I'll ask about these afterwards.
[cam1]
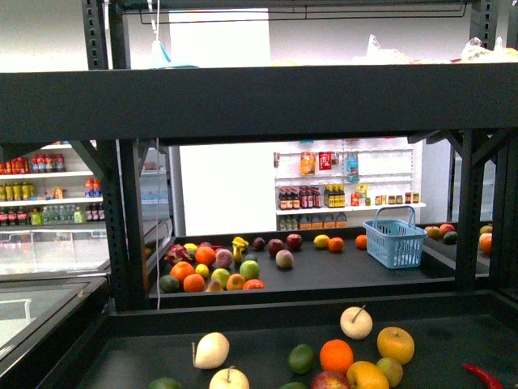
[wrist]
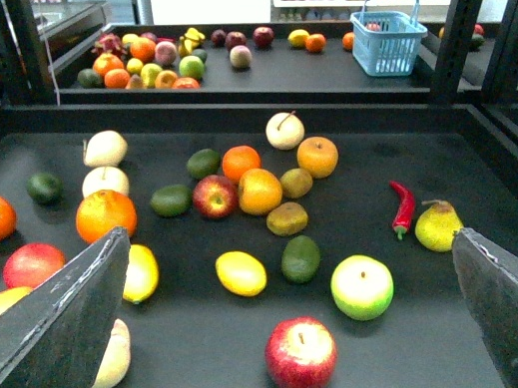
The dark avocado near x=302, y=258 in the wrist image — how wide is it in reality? 2.2 in
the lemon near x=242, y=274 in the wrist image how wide 3.2 in
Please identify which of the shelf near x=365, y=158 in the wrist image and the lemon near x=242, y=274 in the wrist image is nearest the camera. the lemon
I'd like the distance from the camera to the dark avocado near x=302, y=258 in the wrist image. 23.1 in
